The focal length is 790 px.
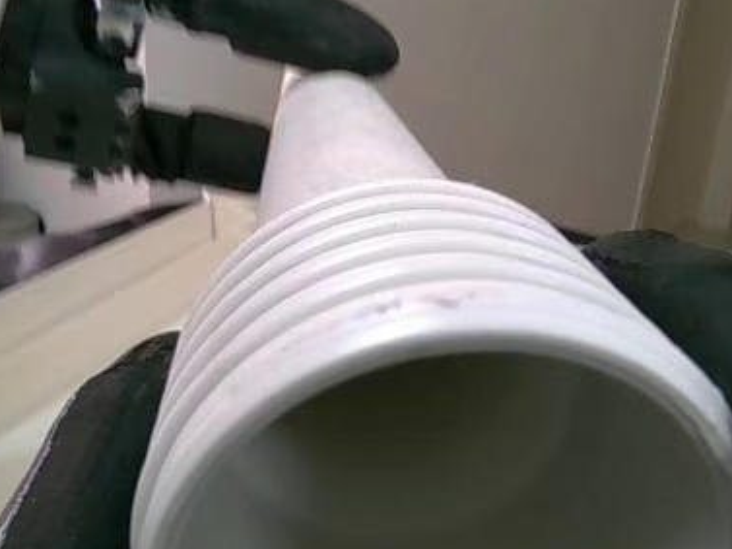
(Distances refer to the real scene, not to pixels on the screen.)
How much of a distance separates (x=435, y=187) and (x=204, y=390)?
3.0cm

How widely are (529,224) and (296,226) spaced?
0.02 meters

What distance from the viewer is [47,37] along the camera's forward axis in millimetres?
180

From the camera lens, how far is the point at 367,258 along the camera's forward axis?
0.06m

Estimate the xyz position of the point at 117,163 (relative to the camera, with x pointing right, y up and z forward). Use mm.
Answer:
(-65, 29, 201)

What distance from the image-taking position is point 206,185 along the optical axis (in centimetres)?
22.8

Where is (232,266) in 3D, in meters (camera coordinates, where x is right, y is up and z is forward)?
(-0.012, 0.001, 0.071)

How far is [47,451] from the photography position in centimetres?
6.8

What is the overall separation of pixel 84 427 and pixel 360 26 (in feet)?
0.49

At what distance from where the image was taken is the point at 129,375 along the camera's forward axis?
75 millimetres

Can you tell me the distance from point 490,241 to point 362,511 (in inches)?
1.46

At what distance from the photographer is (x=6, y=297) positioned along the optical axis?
33.5 cm

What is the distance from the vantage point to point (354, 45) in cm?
19.3

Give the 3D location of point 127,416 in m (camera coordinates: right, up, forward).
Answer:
(-0.021, -0.013, 0.070)

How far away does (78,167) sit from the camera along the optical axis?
0.647 feet

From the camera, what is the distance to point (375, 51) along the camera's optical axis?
0.645 feet
